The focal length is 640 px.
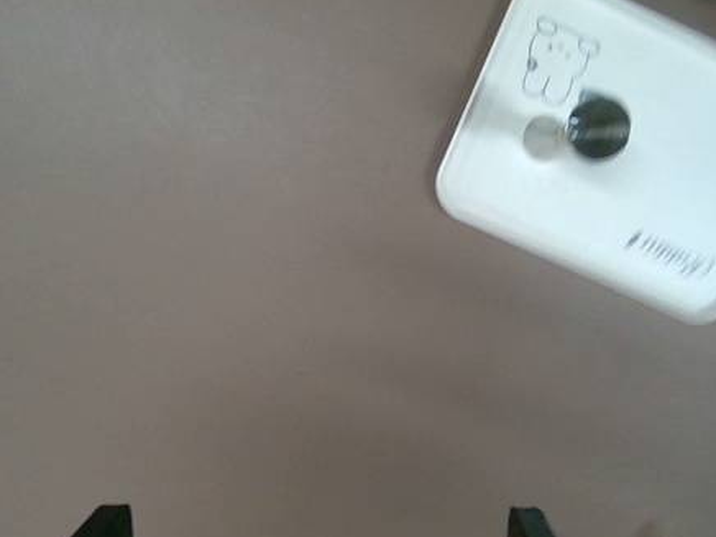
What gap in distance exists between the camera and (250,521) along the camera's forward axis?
614 mm

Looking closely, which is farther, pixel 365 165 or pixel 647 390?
pixel 647 390

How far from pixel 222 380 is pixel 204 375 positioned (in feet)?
0.057

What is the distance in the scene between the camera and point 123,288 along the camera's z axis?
57.5 cm

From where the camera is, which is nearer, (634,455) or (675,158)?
(675,158)

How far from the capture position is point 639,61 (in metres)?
0.565

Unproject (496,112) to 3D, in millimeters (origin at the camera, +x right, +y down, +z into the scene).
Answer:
(121, -136, 565)

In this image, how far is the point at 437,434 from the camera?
609 mm

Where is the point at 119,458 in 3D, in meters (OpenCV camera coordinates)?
(-0.229, 0.182, 0.598)

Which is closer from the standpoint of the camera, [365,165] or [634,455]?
[365,165]

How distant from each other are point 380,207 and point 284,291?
0.115 meters

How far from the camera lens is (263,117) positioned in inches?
22.01

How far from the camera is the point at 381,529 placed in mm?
622

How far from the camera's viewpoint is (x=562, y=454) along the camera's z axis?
619 mm

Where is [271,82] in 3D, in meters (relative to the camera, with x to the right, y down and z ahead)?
(-0.074, -0.158, 0.555)

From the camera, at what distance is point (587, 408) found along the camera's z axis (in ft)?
2.011

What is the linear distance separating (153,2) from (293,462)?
1.403 feet

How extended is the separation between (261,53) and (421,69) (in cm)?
13.7

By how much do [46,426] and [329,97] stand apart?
40.1cm

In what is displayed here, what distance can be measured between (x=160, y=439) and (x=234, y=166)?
266 mm

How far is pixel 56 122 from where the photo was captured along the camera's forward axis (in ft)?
1.809
